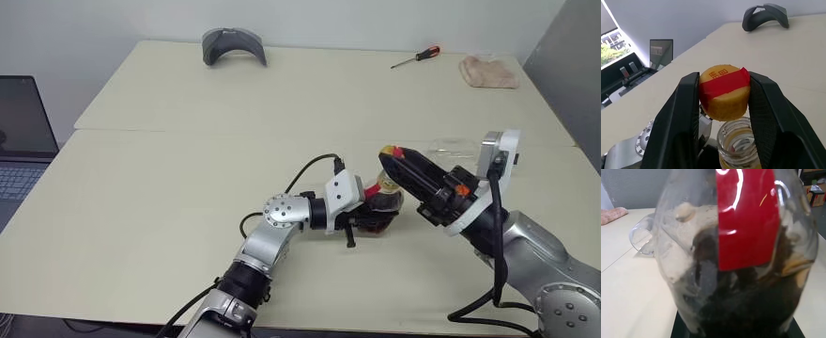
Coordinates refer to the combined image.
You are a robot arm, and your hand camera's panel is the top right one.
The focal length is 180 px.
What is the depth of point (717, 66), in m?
0.101
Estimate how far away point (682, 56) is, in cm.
80.0
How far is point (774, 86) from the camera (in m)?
0.075
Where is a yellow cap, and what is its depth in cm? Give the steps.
Pixel: (724, 93)
Edge pixels: (724, 64), (724, 121)
Apparent size = 121 - 64 = 57 px
Real size: about 2.9 cm
Distance from the camera = focal length * real size / apparent size = 180 * 2.9 / 57 = 9.2 cm
